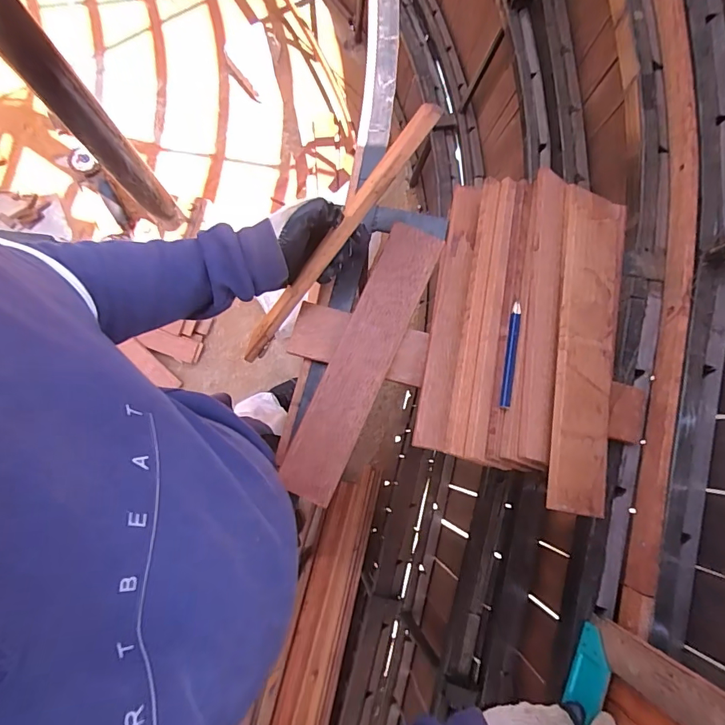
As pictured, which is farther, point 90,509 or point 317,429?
point 317,429

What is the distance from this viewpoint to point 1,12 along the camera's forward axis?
0.681 metres

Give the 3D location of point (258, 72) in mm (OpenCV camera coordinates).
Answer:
(-351, -980, 1510)

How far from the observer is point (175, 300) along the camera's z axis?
46.5cm

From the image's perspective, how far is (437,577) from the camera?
939 mm

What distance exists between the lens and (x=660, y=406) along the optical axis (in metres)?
0.497

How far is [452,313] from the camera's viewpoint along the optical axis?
52.3 cm

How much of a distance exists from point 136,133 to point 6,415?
1.695m

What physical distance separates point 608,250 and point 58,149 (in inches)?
67.60

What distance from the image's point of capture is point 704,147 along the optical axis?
544mm

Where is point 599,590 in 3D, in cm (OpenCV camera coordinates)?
(25.7, 24.8, 48.4)

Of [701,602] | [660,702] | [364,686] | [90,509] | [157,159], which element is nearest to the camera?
[90,509]

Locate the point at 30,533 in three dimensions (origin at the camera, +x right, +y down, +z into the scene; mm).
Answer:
(-139, 72, 187)

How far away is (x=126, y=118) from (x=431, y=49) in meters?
1.053

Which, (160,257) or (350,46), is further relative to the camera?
(350,46)

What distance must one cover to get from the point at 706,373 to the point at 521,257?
9.35 inches

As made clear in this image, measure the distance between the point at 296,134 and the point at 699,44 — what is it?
1168mm

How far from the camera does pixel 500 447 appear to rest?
446 mm

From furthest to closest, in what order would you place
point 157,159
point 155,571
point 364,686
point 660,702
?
1. point 157,159
2. point 364,686
3. point 660,702
4. point 155,571

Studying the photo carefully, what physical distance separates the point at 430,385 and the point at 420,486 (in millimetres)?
609

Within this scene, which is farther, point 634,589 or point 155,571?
point 634,589

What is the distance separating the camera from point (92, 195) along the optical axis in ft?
4.799

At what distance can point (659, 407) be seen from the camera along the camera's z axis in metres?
0.497
